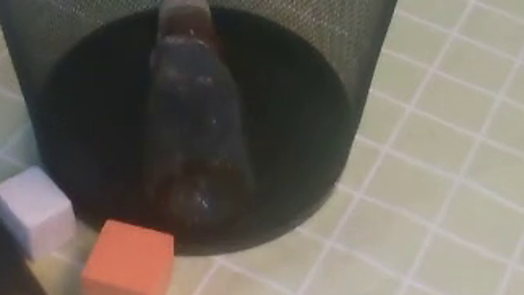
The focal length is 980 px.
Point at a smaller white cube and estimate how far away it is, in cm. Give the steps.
Pixel: (33, 208)
Edge pixels: (12, 178), (61, 245)
Apparent size = √((61 − 12)² + (245 − 178)²) = 83 px
True size ≈ 4.1 cm
Distance = focal length × true size ÷ apparent size = 980 × 4.1 ÷ 83 = 48.4 cm
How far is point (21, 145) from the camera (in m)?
0.524
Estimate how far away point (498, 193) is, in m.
0.563
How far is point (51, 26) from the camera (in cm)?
39.1
